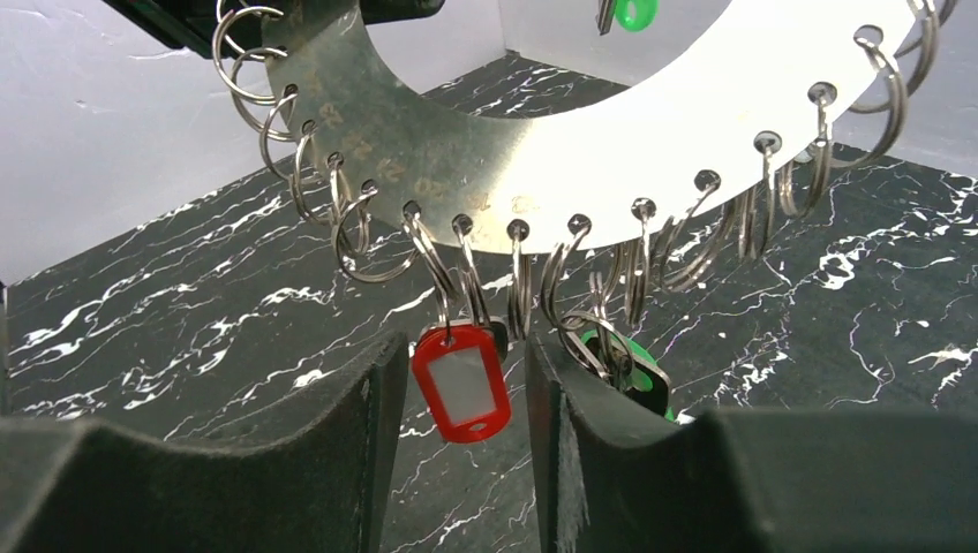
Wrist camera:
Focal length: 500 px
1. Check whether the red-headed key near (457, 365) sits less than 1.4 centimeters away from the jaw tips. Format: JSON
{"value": false}
